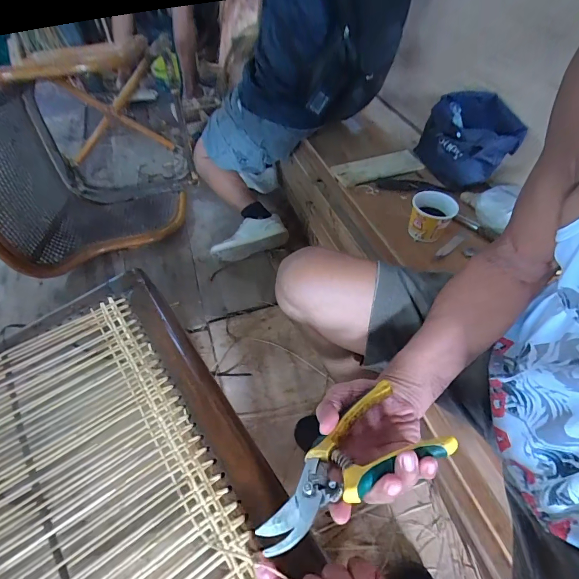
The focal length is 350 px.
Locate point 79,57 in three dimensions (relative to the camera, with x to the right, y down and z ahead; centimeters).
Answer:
(-62.9, -69.7, 103.6)

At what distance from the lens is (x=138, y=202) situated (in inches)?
51.37

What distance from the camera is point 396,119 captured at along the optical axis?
1.150 meters

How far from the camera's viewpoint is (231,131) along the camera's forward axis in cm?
108.2

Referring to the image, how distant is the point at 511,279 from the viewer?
39.2 cm

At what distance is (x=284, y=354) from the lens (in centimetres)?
92.1

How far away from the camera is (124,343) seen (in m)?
0.470

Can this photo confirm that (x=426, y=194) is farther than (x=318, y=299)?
Yes

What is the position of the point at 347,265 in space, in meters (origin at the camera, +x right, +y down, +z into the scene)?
(0.082, -0.035, 0.491)

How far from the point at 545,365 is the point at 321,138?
87.3 centimetres

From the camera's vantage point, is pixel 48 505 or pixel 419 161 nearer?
pixel 48 505

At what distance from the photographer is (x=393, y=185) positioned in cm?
89.6

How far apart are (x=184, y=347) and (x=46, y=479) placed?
197 millimetres

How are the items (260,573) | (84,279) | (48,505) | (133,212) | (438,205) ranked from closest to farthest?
(260,573), (48,505), (438,205), (84,279), (133,212)

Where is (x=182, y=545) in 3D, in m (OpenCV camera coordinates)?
(-0.103, 0.245, 0.331)

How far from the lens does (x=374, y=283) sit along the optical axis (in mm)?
480

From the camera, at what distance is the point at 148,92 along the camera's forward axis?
1.858 metres

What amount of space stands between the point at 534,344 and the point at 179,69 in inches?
91.10

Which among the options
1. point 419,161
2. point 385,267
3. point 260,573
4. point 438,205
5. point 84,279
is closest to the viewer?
point 260,573

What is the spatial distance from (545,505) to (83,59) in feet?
4.666

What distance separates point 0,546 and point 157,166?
1427 millimetres

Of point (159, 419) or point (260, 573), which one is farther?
point (159, 419)

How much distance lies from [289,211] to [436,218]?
640mm
